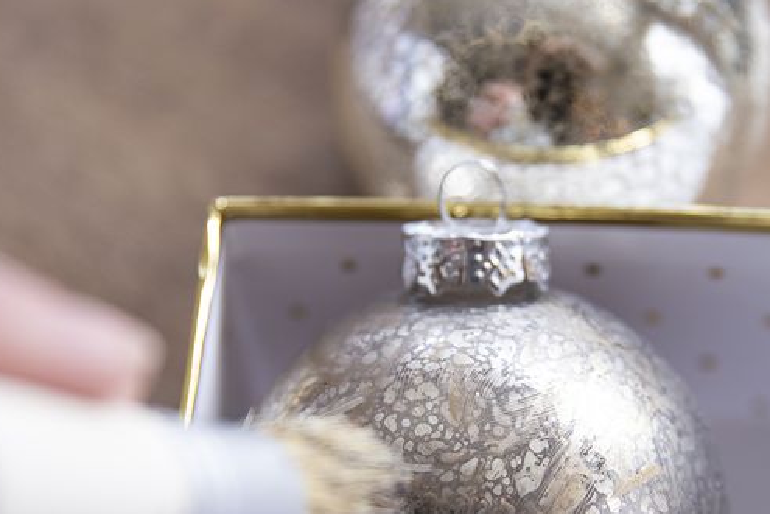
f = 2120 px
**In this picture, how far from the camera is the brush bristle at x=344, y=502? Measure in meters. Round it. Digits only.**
0.26

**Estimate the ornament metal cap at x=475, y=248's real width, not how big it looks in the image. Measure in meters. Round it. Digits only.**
0.02

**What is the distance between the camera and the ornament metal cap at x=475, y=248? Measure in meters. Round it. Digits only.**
0.29

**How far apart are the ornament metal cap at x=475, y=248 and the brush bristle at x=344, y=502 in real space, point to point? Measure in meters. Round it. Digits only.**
0.05

